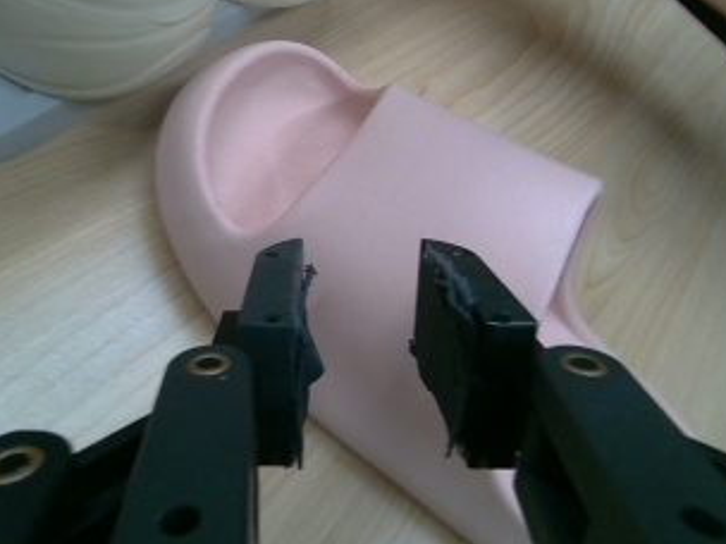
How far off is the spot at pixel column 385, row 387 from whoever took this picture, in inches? approximately 5.8 inches
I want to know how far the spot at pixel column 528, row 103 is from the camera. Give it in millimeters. approximately 311 millimeters
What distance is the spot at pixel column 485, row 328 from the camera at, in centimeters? approximately 7.8 centimeters
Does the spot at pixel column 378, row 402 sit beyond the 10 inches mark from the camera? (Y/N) N
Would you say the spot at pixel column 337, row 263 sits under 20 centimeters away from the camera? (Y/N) Y
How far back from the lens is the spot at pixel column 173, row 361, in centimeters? approximately 7.1 centimeters
